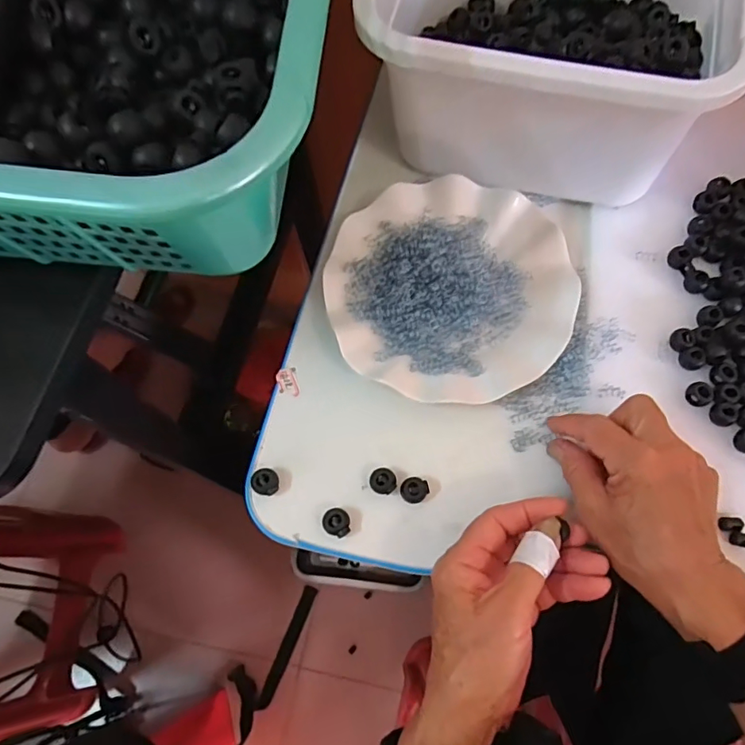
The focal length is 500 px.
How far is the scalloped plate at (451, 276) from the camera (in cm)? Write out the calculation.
Opposite edges: (323, 289), (581, 289)
Physical size: about 19.5 cm
Size in pixels = 581 - 323 = 258 px
Depth = focal length * physical size / size in pixels = 500 * 19.5 / 258 = 37.8 cm
